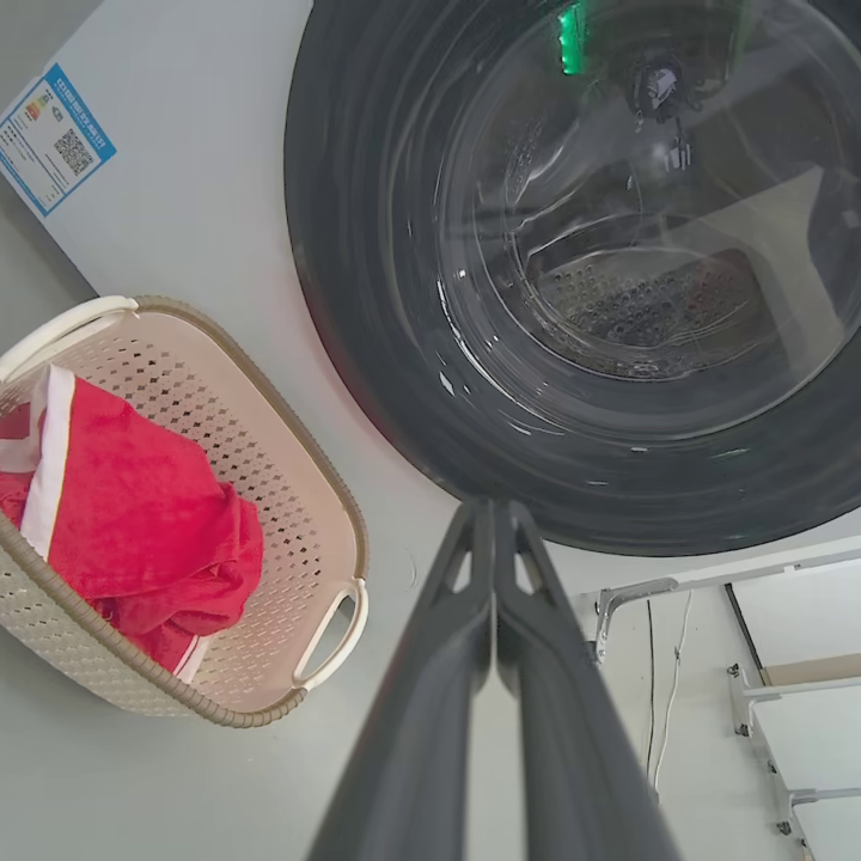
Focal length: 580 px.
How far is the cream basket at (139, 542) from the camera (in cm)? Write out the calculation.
Real span ≈ 23.3 cm
Opposite edges: (33, 649), (281, 401)
Span in pixels = sqrt((281 - 33)^2 + (649 - 401)^2) = 351 px
Depth = focal length * real span / span in pixels = 580 * 23.3 / 351 = 38.5 cm
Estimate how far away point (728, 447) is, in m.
0.417
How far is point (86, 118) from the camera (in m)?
0.390
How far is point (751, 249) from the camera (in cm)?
39.4
